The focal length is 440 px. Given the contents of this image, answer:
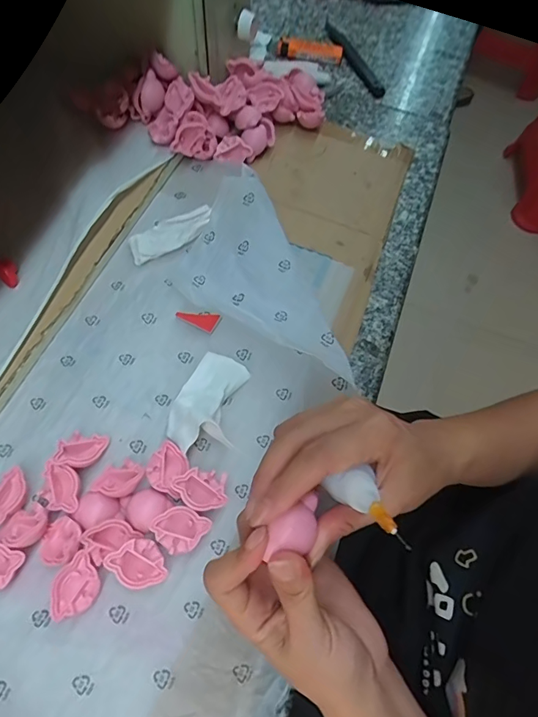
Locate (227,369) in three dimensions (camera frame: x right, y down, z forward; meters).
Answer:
(-0.032, 0.009, 0.343)

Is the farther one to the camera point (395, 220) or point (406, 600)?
point (395, 220)

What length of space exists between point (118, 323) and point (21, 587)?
0.193 meters

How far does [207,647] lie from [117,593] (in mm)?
65

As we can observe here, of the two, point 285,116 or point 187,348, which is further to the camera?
point 285,116

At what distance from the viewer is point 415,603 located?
0.320 meters

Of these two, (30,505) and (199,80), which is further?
(199,80)

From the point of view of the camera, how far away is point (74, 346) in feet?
1.153

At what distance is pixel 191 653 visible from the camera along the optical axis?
26.7 centimetres

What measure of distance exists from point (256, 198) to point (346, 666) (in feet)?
1.057

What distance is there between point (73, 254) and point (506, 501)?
37.2 cm

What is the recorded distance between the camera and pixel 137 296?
37.2 cm

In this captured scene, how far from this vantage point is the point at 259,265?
34.3 centimetres

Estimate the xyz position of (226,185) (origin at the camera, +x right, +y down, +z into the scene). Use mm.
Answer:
(-36, -148, 378)

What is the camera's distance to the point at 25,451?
1.033 ft

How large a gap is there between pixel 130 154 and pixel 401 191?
0.895 feet

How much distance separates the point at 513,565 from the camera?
0.275m

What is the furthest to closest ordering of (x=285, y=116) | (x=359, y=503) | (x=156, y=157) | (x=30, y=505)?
1. (x=285, y=116)
2. (x=156, y=157)
3. (x=30, y=505)
4. (x=359, y=503)

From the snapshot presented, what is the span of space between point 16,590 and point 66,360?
0.524 feet

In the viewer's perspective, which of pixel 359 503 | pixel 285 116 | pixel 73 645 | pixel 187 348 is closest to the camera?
pixel 359 503

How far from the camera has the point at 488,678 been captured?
24.4 cm

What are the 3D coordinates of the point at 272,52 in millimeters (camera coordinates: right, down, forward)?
(4, -377, 547)

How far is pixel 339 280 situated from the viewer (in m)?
0.394
